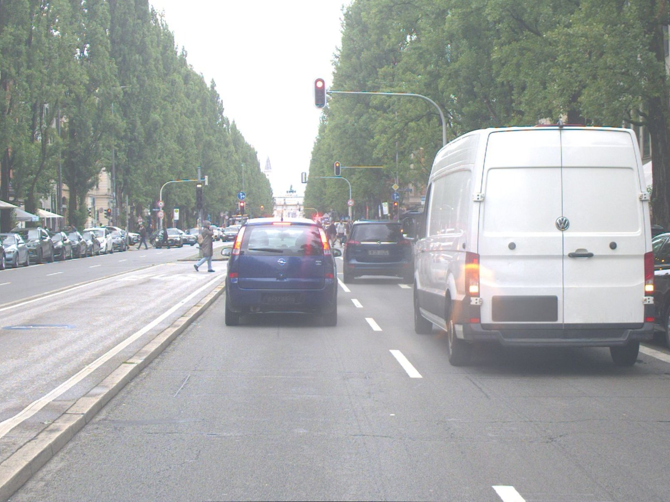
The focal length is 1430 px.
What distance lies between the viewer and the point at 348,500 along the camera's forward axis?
7971mm

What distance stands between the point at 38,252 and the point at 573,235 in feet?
155

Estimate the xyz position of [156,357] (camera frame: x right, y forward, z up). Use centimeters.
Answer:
(-191, 1532, -114)

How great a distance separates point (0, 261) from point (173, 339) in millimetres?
35862

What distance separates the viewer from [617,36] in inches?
1221

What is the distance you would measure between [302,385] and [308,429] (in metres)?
2.95

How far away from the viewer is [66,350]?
16128mm

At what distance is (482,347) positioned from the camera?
49.5ft

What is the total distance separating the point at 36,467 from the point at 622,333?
7.43m

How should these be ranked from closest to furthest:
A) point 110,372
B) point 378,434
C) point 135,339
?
point 378,434 < point 110,372 < point 135,339

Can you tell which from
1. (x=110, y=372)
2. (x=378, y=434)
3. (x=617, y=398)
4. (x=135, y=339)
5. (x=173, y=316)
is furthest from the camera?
(x=173, y=316)

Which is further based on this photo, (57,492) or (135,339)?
(135,339)

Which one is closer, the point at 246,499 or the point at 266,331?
the point at 246,499

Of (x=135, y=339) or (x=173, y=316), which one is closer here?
(x=135, y=339)

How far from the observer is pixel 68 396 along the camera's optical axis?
463 inches

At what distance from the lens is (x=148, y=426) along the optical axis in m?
10.8

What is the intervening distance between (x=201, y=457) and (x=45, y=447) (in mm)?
1021

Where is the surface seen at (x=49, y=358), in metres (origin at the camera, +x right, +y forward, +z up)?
(-3.03, 15.20, -1.13)

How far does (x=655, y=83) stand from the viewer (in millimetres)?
33440

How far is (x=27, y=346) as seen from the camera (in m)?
16.5

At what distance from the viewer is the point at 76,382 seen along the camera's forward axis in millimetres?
12820

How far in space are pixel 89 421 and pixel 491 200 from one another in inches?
212

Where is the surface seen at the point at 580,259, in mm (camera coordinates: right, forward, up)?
(2436, 14293, -87)
